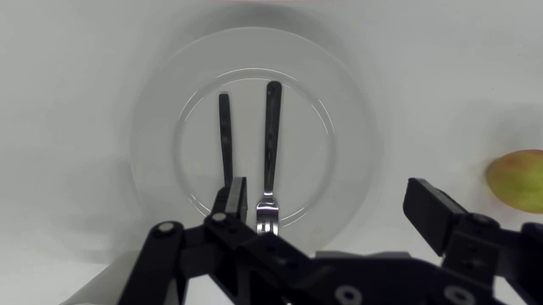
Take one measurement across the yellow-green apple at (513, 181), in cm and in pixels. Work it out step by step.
Physical span ≈ 6.1 cm
Edge pixels: (513, 152), (513, 208)
Span in the image = 208 − 152 = 56 px
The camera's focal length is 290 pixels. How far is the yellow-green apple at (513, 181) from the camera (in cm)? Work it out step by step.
Depth = focal length × physical span ÷ span in the image = 290 × 6.1 ÷ 56 = 31.6 cm
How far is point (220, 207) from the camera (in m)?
0.126
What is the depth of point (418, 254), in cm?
36.4
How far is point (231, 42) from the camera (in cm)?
29.9
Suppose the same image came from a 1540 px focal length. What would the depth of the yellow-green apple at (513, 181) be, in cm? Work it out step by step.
Depth = focal length × physical span ÷ span in the image = 1540 × 6.1 ÷ 56 = 167.8 cm
